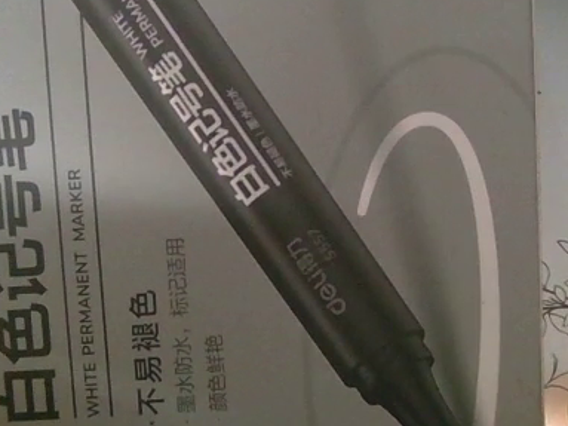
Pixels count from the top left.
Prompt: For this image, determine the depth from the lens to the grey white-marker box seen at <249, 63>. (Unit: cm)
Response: Roughly 7.7 cm.

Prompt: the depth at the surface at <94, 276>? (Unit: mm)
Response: 80 mm from the camera.

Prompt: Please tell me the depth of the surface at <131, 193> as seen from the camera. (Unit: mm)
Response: Roughly 79 mm from the viewpoint.

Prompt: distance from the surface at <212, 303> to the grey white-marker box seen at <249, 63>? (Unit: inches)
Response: 1.3 in or so.

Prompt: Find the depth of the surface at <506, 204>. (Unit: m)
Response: Approximately 0.082 m.

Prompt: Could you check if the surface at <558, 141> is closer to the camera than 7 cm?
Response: nope

